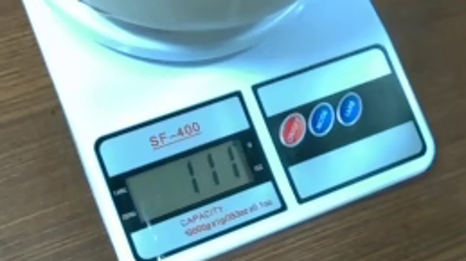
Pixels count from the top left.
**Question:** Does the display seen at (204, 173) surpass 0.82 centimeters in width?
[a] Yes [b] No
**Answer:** [a]

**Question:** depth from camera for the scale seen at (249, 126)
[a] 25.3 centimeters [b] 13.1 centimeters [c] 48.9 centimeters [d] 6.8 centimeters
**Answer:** [a]

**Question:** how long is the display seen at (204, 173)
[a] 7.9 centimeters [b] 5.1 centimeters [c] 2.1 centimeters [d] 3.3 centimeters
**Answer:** [b]

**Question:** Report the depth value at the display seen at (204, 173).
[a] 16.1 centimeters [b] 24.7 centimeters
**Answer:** [b]

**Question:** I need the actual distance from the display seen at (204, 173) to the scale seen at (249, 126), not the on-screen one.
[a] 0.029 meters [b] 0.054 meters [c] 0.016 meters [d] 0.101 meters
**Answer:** [a]

